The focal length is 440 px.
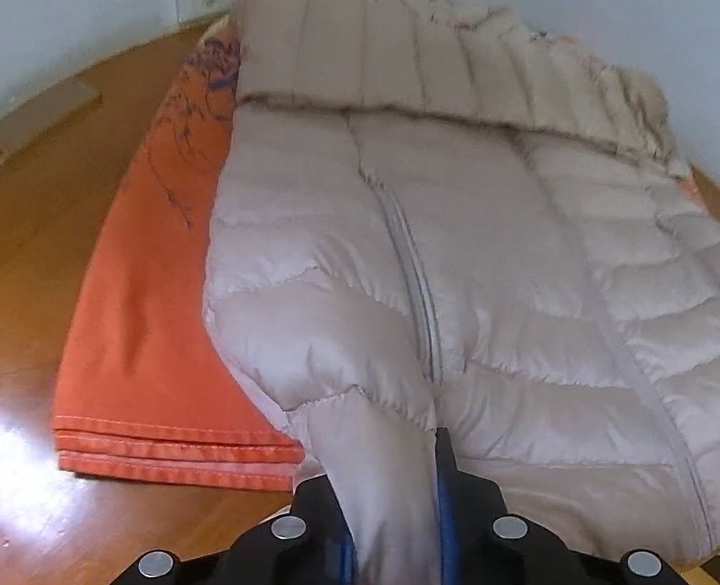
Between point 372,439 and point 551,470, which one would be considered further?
point 551,470

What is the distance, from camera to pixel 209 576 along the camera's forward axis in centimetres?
6.6

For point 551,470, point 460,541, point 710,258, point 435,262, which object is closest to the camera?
point 460,541

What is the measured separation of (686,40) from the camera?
394 mm

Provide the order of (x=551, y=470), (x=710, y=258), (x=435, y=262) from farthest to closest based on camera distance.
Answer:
(x=710, y=258) > (x=435, y=262) > (x=551, y=470)

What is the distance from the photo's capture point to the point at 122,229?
8.10 inches

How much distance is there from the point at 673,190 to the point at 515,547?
40.7 cm

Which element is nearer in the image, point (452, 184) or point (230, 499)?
point (230, 499)

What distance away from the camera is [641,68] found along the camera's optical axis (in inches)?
18.34

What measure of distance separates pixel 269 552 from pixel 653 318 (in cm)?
24.4

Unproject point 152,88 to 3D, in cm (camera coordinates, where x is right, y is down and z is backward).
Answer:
(-18.2, -18.2, -32.5)

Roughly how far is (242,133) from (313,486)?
222 mm

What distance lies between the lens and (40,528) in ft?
0.443

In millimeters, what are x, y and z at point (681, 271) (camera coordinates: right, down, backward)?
(227, -22, -253)

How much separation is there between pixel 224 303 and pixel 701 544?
24.3 cm

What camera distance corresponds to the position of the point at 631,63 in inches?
18.51

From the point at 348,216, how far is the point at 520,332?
9.6 centimetres

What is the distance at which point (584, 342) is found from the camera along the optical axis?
7.72 inches

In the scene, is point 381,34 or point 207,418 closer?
point 207,418

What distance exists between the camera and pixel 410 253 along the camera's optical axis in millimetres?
202

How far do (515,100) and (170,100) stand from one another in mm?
283

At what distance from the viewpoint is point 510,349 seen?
184 mm

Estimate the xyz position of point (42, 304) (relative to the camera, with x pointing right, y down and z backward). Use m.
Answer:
(-0.177, 0.001, -0.197)
